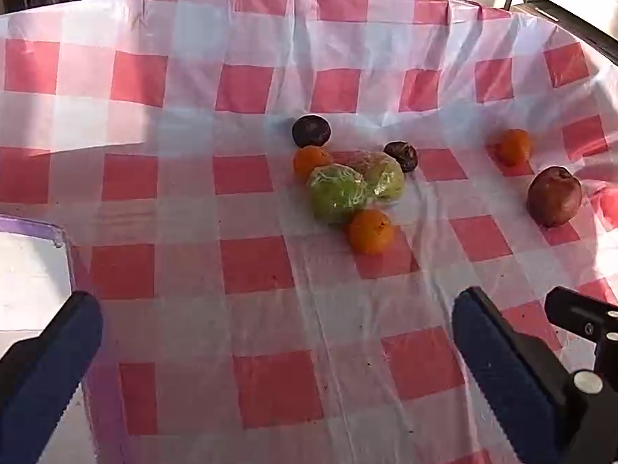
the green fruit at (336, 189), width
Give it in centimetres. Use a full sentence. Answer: For the green fruit at (336, 189), the width is 5.2 cm.
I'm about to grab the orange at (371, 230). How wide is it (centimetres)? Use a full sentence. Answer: The real width of the orange at (371, 230) is roughly 3.8 cm.
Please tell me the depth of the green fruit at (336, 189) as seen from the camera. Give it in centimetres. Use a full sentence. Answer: Relative to the camera, the green fruit at (336, 189) sits at a depth of 37.0 cm.
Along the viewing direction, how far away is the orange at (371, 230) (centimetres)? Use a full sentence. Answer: The orange at (371, 230) lies at roughly 35.0 cm from the camera.
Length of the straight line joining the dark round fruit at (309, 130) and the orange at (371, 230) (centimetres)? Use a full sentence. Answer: distance from the dark round fruit at (309, 130) to the orange at (371, 230) is roughly 15.0 cm
